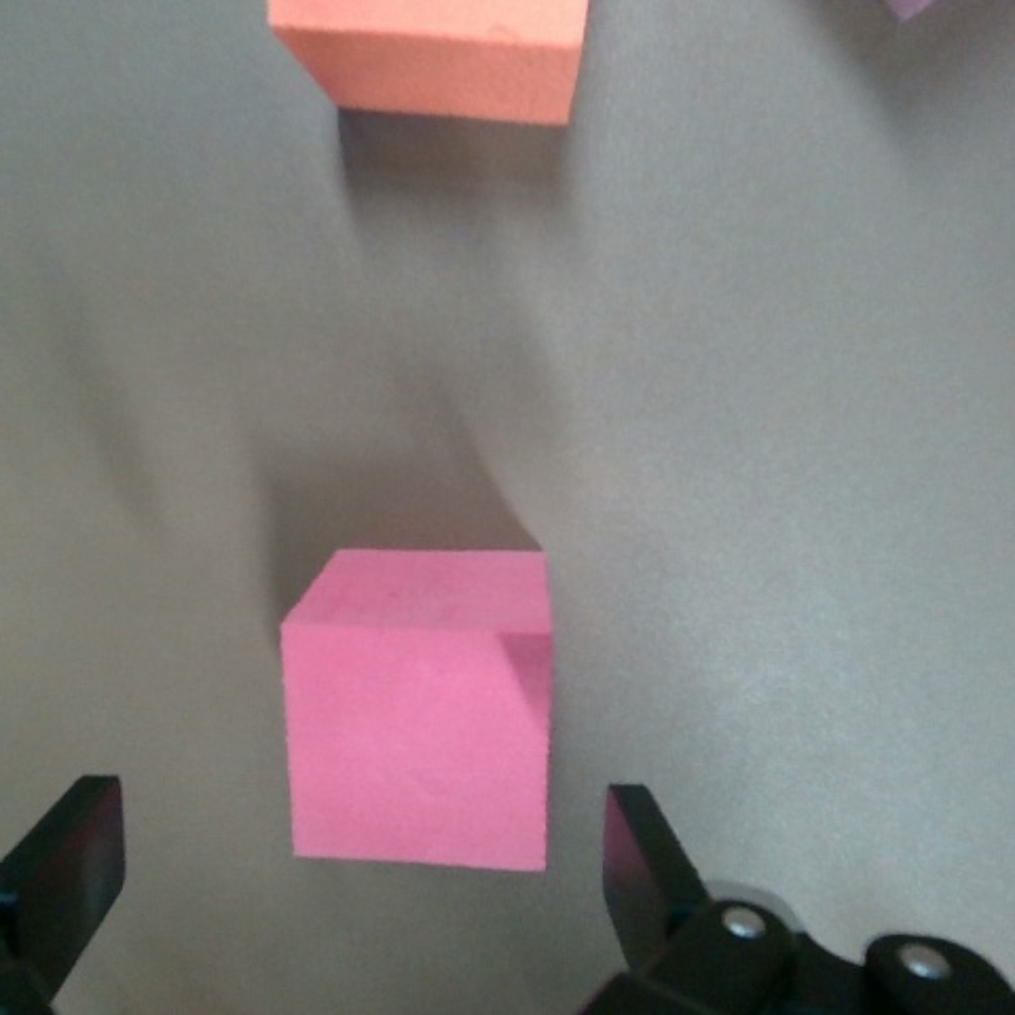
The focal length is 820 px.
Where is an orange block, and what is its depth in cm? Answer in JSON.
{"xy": [432, 56], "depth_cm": 16.1}
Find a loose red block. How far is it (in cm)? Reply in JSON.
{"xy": [415, 709], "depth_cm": 18.1}
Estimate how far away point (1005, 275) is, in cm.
20.0
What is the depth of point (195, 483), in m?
0.240
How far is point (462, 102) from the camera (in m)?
0.192
